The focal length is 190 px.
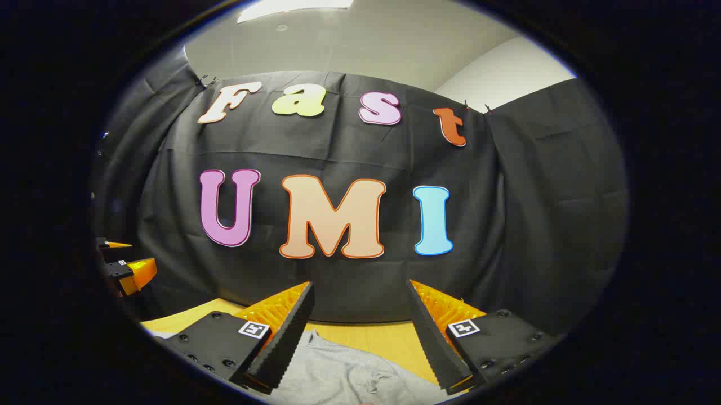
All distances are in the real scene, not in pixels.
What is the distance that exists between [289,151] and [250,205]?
0.889 feet

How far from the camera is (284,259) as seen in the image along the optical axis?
0.580 metres

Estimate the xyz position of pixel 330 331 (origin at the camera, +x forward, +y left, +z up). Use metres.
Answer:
(0.525, 0.116, -0.535)

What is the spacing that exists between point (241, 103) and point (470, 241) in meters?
1.275

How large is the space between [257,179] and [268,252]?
11.99 inches

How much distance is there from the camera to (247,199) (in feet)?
1.843

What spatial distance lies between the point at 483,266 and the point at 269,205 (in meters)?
0.972

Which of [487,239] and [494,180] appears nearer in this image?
[487,239]

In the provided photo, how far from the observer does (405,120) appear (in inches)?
32.02

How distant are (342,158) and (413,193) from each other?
12.72 inches

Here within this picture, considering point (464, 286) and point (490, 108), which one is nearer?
point (464, 286)

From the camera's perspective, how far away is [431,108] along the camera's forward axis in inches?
35.07

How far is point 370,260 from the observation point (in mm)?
622

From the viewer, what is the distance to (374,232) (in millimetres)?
640

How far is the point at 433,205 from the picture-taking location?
0.706 meters

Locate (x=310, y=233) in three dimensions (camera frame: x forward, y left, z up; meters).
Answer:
(0.604, 0.176, -0.104)

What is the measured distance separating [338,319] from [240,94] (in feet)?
4.021

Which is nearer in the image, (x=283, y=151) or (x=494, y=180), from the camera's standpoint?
(x=283, y=151)

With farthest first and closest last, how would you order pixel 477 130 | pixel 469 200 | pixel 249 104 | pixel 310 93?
pixel 477 130 → pixel 469 200 → pixel 310 93 → pixel 249 104

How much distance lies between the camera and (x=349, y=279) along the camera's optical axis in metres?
0.601

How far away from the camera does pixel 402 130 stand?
0.790m

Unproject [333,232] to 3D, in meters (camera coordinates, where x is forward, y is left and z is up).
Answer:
(0.614, 0.096, -0.101)

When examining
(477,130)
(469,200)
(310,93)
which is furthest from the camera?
(477,130)
